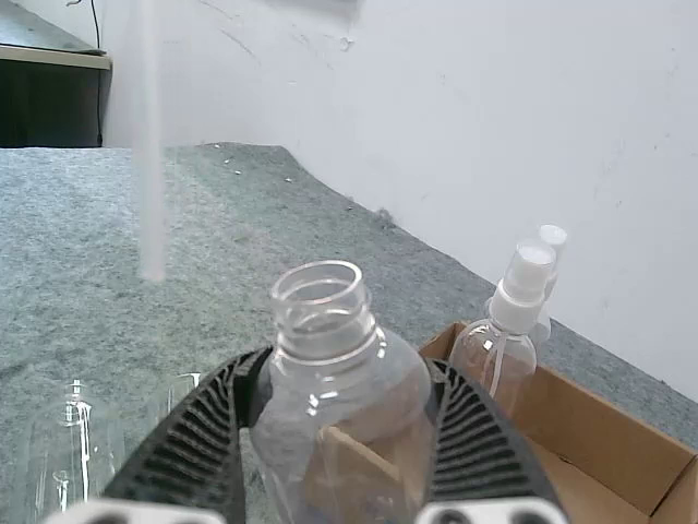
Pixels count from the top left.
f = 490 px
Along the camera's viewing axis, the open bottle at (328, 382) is 11.4 cm out.
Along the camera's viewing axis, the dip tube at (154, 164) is 62.9 cm out.
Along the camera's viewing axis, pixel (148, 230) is 46.8 cm out.
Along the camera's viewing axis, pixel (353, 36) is 63.6 cm out.
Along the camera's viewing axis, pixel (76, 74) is 120.2 cm out.
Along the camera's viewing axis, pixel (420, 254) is 57.2 cm out.
